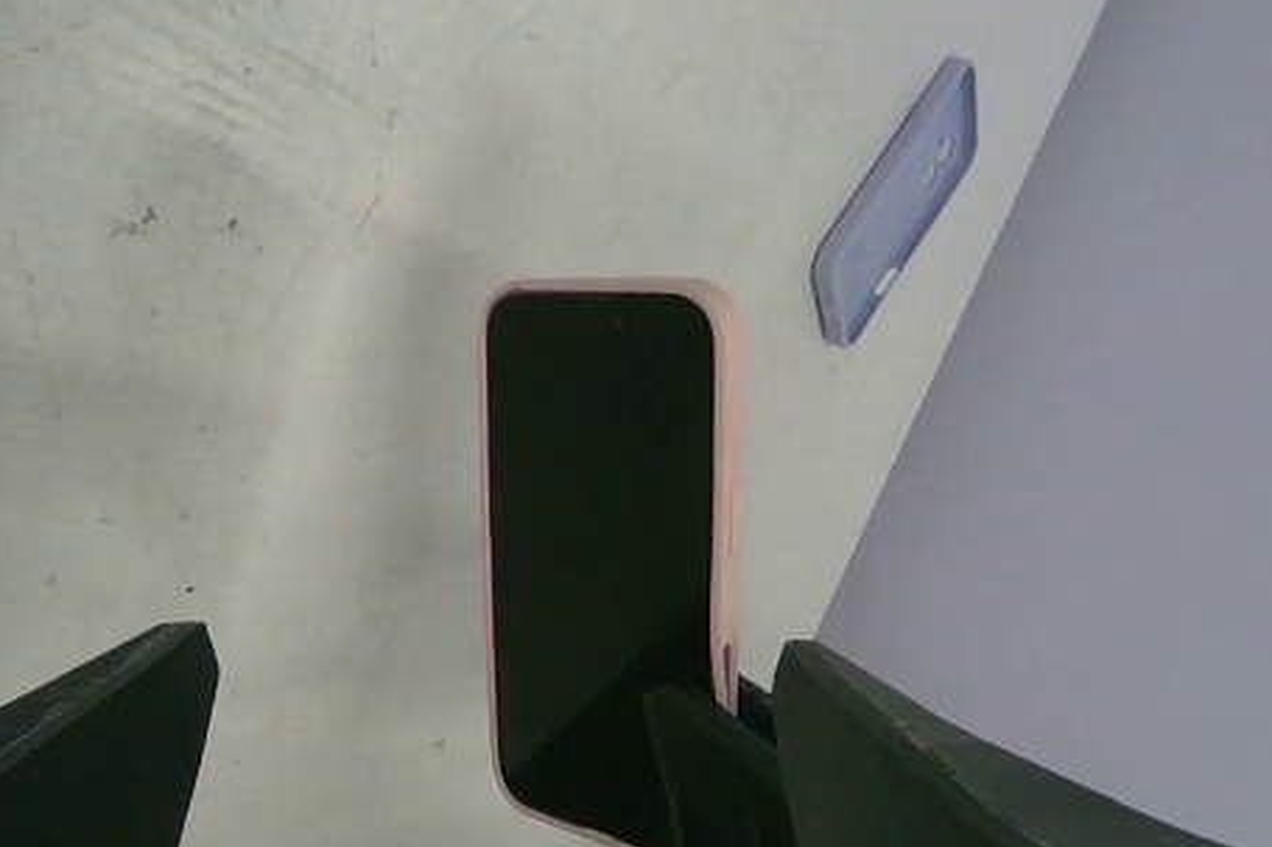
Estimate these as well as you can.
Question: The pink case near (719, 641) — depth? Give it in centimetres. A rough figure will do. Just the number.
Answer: 26

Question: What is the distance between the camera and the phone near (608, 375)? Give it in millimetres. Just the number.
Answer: 252

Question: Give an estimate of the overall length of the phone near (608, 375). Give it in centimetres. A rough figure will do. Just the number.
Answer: 14

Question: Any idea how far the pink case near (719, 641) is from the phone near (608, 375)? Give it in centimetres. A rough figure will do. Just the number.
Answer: 7

